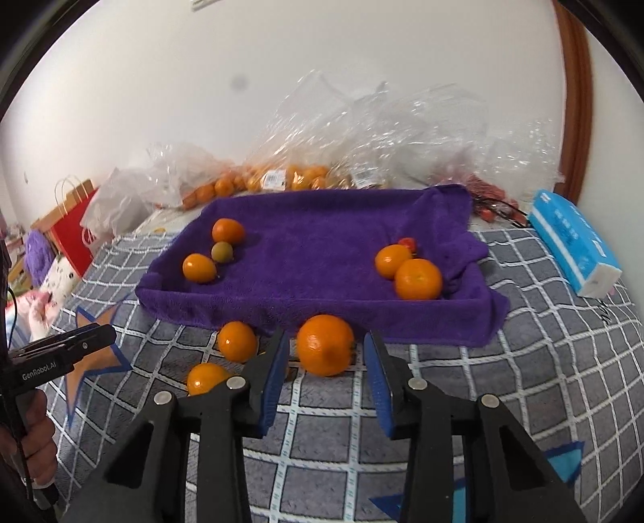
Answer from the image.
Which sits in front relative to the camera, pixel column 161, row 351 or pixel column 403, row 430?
Pixel column 403, row 430
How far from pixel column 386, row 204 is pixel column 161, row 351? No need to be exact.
Approximately 32 centimetres
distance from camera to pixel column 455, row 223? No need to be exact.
Approximately 24 centimetres
